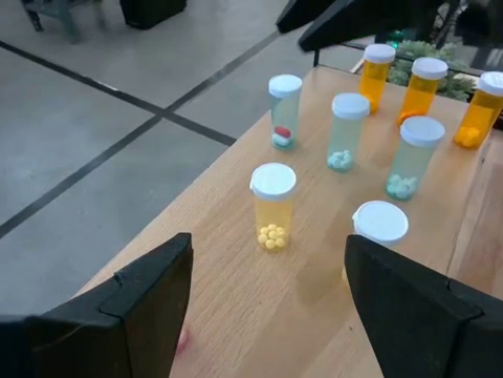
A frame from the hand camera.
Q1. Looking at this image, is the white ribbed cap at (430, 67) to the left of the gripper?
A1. No

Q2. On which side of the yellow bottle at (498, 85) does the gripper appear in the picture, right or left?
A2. left

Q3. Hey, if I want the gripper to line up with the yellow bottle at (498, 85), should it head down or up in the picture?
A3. up

